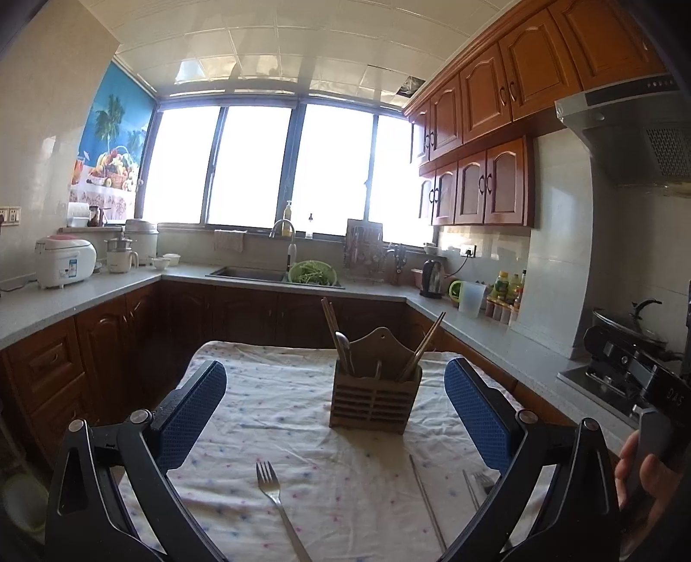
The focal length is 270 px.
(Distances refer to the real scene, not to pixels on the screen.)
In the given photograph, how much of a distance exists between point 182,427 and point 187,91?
105.32 inches

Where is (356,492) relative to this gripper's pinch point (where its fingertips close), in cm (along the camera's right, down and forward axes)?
(3.3, 25.3, 15.3)

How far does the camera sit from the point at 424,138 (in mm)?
1607

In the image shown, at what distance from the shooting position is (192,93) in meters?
1.682

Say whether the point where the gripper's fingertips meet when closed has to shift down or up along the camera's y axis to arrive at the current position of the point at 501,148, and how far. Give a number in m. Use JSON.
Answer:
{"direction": "up", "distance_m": 0.692}

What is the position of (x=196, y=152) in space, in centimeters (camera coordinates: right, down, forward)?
(-114.4, -110.3, 184.7)

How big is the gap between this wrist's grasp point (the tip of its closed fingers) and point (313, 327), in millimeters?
1331

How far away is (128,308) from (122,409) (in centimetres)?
48.9

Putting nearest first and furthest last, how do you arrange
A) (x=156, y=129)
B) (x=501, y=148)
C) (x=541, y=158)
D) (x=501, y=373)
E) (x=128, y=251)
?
1. (x=501, y=373)
2. (x=541, y=158)
3. (x=501, y=148)
4. (x=128, y=251)
5. (x=156, y=129)

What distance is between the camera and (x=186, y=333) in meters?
1.355

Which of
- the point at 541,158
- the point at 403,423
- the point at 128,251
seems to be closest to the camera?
the point at 403,423

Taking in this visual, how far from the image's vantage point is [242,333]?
4.595 feet

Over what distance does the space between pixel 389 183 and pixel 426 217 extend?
478 millimetres

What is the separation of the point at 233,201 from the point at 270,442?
1986 millimetres

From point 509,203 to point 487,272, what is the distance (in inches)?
23.97

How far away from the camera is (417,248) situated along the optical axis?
7.007ft

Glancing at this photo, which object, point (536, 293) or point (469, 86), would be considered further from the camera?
point (469, 86)

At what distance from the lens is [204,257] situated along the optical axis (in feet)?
5.958

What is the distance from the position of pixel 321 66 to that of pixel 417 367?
1920 millimetres

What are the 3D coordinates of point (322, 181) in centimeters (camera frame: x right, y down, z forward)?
(-7.9, -81.8, 202.9)

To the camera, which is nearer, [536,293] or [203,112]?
[536,293]

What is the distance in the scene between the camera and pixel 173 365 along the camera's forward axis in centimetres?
137.0

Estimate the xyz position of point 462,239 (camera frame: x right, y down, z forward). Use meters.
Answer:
(0.971, -0.328, 1.809)

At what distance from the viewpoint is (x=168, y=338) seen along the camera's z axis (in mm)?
1343

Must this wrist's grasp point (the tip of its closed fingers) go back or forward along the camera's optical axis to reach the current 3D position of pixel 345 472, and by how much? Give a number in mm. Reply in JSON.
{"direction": "forward", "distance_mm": 192}

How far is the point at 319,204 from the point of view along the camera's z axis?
2048 millimetres

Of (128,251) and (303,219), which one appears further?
(303,219)
